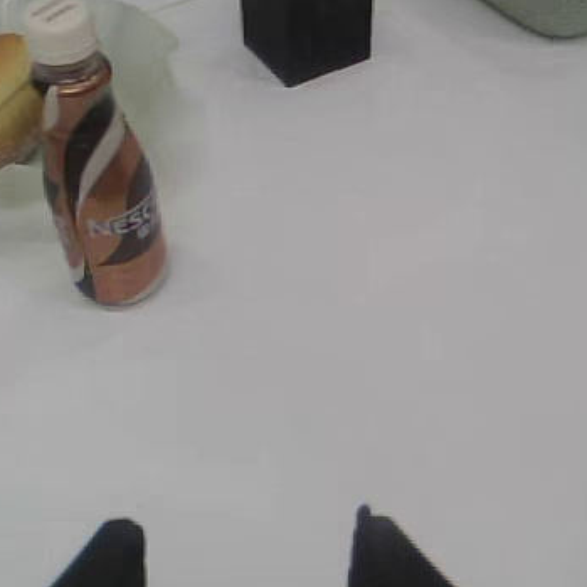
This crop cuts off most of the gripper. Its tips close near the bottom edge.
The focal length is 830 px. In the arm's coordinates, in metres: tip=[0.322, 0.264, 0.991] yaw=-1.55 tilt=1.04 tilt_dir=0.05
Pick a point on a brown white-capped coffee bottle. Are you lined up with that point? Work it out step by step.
Brown white-capped coffee bottle: pixel (103, 167)
Spot straight below the gripper: below the picture
Offset right in the picture ≈ -0.074 m
Offset up in the picture ≈ 0.276 m
Picture right, in the arm's axes = (cos(yaw), sin(yaw)) = (cos(-1.55), sin(-1.55)) = (0.021, -1.000)
Picture up, in the arm's axes = (-sin(yaw), cos(yaw)) = (1.000, 0.021)
Move = offset right × picture right + offset up × picture up = -0.074 × (0.021, -1.000) + 0.276 × (1.000, 0.021) = (0.274, 0.080) m
Target = tip + move = (0.322, 0.264) + (0.274, 0.080) = (0.596, 0.344) m
Distance to move = √(0.274² + 0.080²) = 0.285 m
Lined up (within 0.02 m)? 0.285 ≥ 0.02, so no
